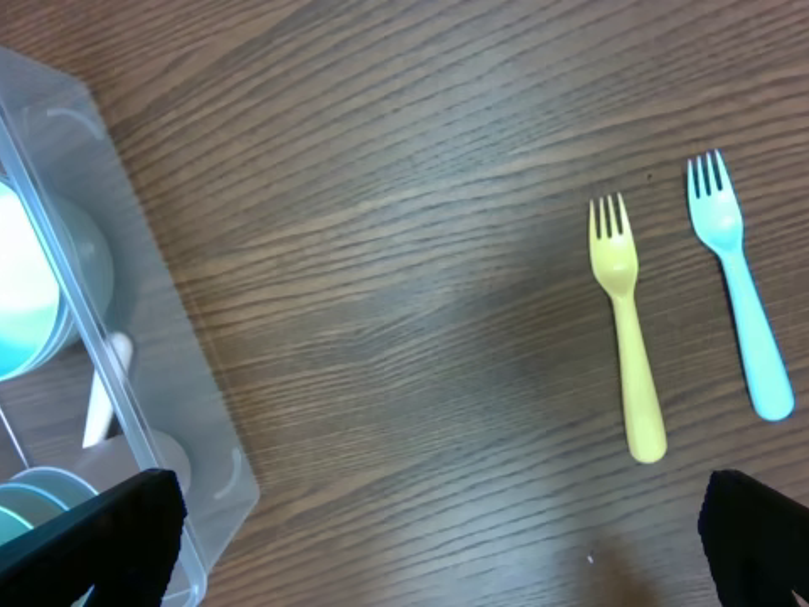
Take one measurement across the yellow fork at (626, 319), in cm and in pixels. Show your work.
Real span: about 15.7 cm
Opposite edges: (602, 199), (654, 460)
Span in pixels = sqrt((654 - 602)^2 + (460 - 199)^2) = 266 px
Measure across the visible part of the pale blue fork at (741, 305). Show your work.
Real span: about 15.7 cm
Opposite edges: (699, 157), (775, 421)
Span in pixels = sqrt((775 - 699)^2 + (421 - 157)^2) = 275 px
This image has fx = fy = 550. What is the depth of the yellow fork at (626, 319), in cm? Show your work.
Depth = focal length * real span / span in pixels = 550 * 15.7 / 266 = 32.5 cm
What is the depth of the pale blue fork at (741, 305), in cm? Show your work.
Depth = focal length * real span / span in pixels = 550 * 15.7 / 275 = 31.4 cm
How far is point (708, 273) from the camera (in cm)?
31.2
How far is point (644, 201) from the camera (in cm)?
31.1
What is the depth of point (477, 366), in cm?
33.7
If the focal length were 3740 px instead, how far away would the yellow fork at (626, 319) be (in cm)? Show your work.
Depth = focal length * real span / span in pixels = 3740 * 15.7 / 266 = 220.7 cm
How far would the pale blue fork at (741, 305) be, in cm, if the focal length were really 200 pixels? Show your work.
Depth = focal length * real span / span in pixels = 200 * 15.7 / 275 = 11.4 cm
